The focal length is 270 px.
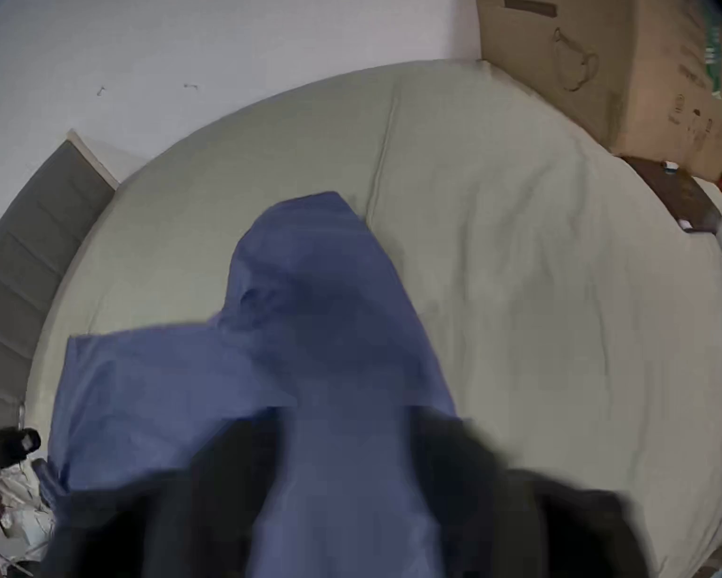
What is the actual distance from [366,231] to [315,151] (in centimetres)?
20.7

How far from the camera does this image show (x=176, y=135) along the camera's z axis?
0.71 m

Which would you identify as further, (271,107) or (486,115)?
(271,107)

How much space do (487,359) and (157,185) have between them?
0.78 m

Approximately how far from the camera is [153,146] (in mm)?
717

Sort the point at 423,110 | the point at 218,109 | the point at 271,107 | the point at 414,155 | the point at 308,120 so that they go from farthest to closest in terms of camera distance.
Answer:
the point at 218,109
the point at 271,107
the point at 308,120
the point at 423,110
the point at 414,155

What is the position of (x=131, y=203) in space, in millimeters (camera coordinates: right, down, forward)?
(-641, -253, 544)

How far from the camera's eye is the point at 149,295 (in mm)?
297

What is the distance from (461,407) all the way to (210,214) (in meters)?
0.40

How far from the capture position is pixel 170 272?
12.11 inches

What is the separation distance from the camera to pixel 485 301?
196 millimetres

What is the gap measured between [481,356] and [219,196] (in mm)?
420

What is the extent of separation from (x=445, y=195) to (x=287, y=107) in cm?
52.1

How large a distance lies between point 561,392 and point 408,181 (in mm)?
253

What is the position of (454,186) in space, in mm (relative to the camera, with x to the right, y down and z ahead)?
(102, -111, 268)

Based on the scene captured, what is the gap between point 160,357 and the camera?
0.23 metres

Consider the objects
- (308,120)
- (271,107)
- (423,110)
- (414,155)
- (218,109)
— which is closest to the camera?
(414,155)

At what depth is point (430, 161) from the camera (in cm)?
30.0

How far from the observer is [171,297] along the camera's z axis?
280 mm

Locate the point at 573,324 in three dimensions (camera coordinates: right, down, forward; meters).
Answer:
(0.169, 0.026, 0.169)

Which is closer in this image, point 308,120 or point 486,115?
point 486,115

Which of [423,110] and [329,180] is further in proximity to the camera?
[423,110]

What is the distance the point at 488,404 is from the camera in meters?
0.16
